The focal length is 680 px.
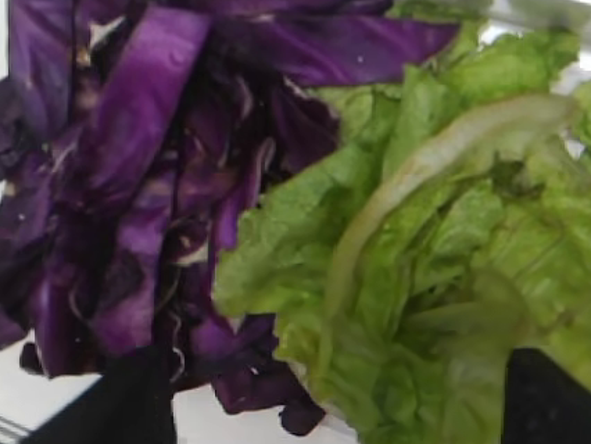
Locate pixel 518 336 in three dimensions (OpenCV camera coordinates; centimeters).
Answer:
(5.3, 2.7, 16.0)

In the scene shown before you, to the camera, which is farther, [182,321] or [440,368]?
[182,321]

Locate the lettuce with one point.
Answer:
[487, 276]

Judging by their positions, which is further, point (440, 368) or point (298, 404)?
point (298, 404)

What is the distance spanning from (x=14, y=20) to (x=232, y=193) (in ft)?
0.234

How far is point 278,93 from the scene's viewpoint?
16.7 cm

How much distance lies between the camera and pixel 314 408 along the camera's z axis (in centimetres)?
18.9

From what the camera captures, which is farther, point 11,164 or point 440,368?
point 11,164

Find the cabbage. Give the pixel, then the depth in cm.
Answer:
(128, 138), 17.6 cm

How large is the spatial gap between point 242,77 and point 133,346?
0.259 feet

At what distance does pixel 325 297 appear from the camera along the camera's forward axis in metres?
0.163

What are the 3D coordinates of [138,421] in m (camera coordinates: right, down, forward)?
(-0.023, 0.029, 0.102)

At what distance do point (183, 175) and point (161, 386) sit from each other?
0.083 m

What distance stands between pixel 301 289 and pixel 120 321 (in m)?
0.051

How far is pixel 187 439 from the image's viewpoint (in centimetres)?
21.6

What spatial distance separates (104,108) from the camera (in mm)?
174

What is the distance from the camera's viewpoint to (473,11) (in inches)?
6.26

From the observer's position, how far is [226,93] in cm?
16.7

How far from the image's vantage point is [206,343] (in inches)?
7.55
